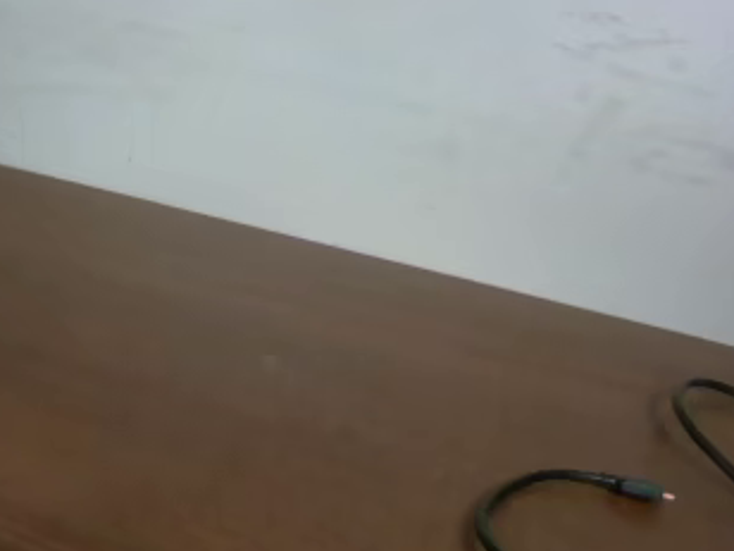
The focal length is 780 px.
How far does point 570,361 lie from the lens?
1.799 ft

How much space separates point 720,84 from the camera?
555 millimetres

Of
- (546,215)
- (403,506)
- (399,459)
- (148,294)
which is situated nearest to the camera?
(403,506)

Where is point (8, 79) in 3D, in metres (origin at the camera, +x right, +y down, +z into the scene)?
(-0.318, -0.175, 0.656)

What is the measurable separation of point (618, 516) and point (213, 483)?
203 millimetres

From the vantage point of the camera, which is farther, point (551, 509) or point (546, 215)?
point (546, 215)

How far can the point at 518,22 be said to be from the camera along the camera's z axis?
564mm

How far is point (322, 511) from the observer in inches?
14.24

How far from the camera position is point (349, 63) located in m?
0.596

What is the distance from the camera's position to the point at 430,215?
627 mm

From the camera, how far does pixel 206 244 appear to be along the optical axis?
61.1 centimetres

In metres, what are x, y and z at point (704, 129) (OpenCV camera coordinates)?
(0.222, -0.096, 0.567)

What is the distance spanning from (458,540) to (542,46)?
35.3 cm

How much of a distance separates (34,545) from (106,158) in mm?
433

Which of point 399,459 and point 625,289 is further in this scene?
point 625,289

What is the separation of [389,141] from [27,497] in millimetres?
387

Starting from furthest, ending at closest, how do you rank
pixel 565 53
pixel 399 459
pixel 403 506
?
1. pixel 565 53
2. pixel 399 459
3. pixel 403 506

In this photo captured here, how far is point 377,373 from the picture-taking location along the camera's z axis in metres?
0.483

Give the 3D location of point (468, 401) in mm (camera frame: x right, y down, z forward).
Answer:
(59, 76, 475)

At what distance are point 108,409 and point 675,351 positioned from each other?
404 millimetres

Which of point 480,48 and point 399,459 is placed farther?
point 480,48

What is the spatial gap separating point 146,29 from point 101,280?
22.0 centimetres

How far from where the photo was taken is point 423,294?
601 millimetres
